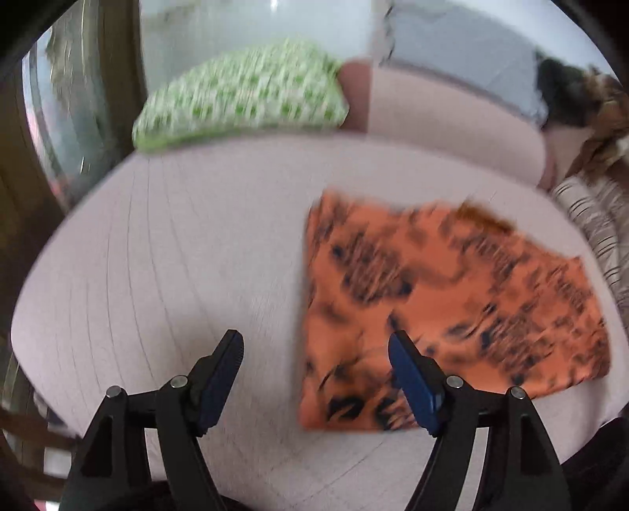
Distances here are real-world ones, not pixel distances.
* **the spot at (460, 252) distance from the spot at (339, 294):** 6 inches.
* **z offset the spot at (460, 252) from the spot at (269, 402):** 2 inches.
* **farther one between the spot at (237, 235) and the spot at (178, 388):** The spot at (237, 235).
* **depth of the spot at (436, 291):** 8 inches.
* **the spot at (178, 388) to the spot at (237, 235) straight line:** 10 inches.
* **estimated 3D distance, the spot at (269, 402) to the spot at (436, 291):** 7 inches.
